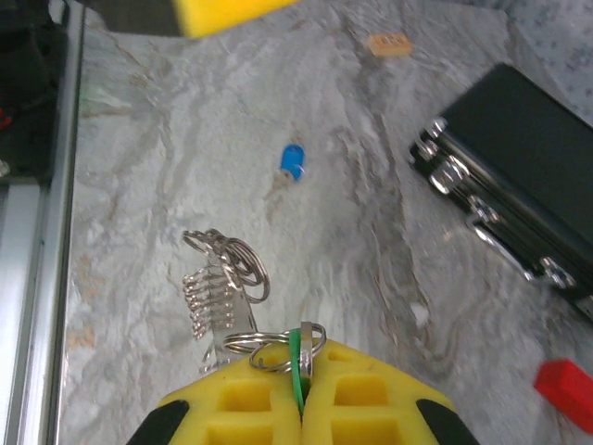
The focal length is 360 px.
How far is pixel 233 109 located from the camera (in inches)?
15.65

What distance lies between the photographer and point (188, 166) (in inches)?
13.74

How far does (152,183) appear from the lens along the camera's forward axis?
0.33 meters

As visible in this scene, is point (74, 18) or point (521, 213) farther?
point (74, 18)

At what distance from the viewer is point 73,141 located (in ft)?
1.09

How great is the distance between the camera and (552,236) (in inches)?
13.65

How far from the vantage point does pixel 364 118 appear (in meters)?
0.44

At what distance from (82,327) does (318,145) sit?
0.925ft

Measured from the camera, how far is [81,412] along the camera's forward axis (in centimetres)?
23.9

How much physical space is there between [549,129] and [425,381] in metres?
0.32

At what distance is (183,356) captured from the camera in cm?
27.0

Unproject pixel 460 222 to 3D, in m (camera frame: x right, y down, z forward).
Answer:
(0.181, -0.001, 0.402)

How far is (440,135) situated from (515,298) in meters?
0.19

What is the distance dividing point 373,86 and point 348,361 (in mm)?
461

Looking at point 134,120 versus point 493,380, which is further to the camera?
point 134,120

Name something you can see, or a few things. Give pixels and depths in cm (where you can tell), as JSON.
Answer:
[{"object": "keyring", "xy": [248, 262]}, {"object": "green key", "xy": [296, 355], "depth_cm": 7.5}, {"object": "blue key", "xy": [292, 162], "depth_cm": 37.4}]

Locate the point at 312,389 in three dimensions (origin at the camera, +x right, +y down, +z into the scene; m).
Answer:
(0.003, 0.031, 0.067)

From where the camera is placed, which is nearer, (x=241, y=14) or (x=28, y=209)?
(x=241, y=14)
